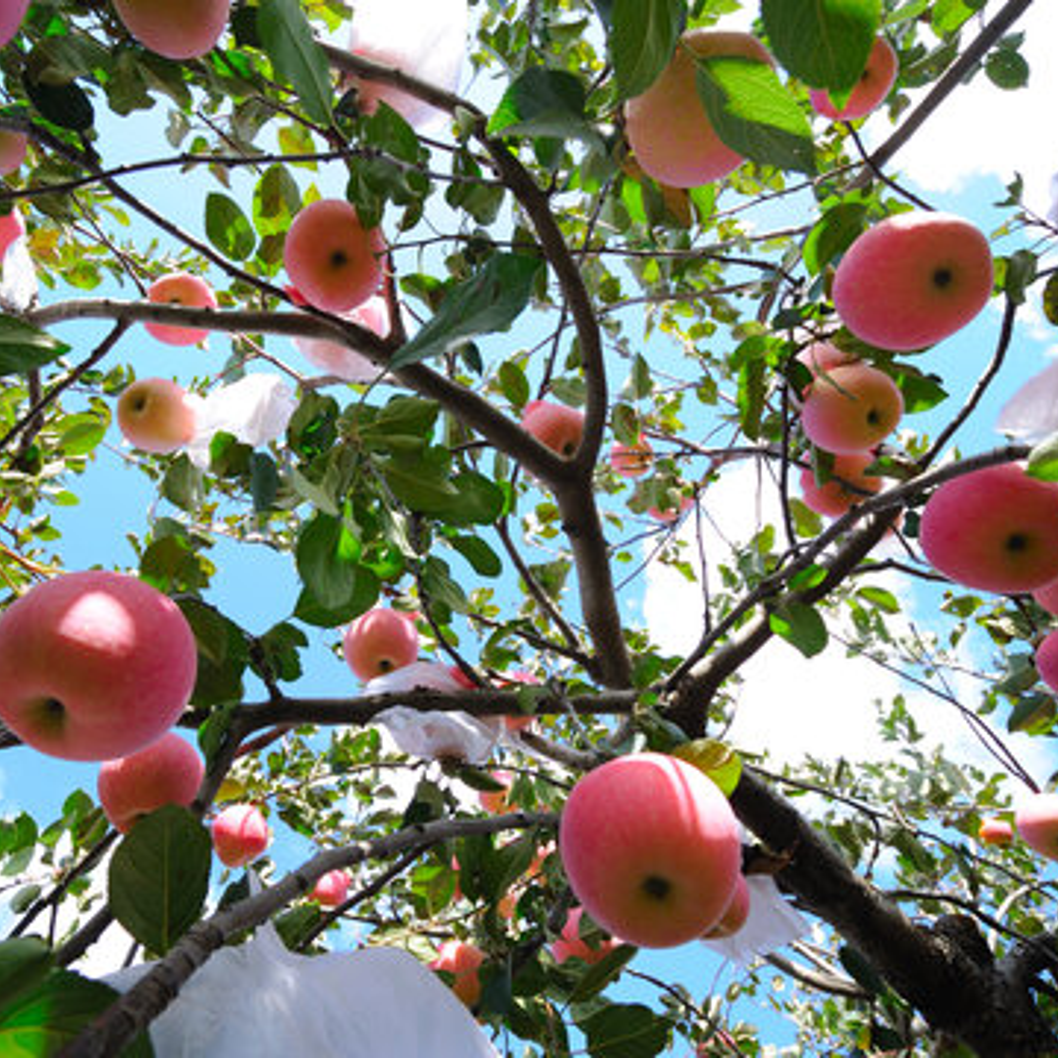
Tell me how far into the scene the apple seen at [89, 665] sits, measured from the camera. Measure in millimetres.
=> 377mm
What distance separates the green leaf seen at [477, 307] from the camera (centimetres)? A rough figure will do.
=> 42cm
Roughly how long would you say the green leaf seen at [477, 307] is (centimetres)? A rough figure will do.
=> 8cm
